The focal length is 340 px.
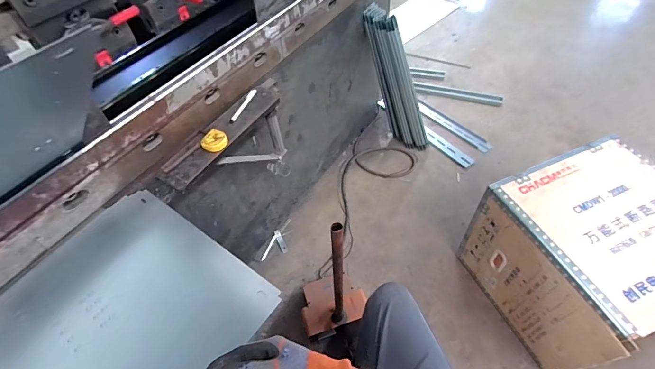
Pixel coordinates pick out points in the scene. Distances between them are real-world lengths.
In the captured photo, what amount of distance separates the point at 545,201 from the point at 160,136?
1111mm

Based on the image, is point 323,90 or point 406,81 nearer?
point 323,90

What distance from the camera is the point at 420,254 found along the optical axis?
1.465 m

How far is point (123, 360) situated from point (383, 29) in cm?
149.3

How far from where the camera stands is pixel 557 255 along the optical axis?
3.036ft

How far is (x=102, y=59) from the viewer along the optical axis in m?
0.656

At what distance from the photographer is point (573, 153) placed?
119.0cm

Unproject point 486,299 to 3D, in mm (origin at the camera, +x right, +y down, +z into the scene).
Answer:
(612, 439, 1320)

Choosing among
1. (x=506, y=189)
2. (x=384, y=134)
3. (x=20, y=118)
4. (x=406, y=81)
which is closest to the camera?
(x=20, y=118)

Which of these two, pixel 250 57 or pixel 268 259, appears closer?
pixel 250 57

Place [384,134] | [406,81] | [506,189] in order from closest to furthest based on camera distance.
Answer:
[506,189] → [406,81] → [384,134]

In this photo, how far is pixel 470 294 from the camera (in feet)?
4.366

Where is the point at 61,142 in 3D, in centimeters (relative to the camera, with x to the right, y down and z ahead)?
(-52.5, -8.3, 67.9)

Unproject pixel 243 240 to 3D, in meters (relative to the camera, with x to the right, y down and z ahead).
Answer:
(-0.326, 0.219, 1.342)

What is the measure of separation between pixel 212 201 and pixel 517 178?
98.3 cm

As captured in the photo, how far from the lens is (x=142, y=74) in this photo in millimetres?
1044

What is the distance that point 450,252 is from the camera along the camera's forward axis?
4.763ft

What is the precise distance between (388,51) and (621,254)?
3.805ft

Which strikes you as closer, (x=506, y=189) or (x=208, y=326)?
(x=208, y=326)

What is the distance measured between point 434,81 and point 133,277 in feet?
7.166

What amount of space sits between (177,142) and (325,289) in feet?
2.309

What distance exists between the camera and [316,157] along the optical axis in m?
1.652

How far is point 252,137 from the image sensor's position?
3.826 feet
